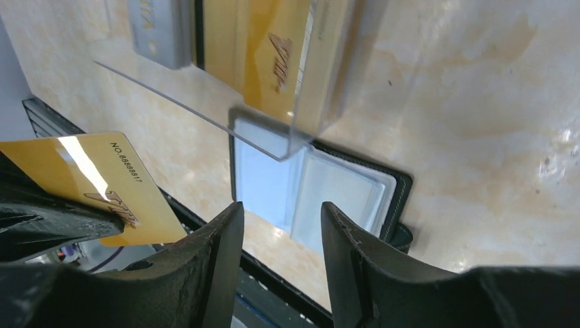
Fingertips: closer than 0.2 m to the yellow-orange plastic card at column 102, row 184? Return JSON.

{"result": true}

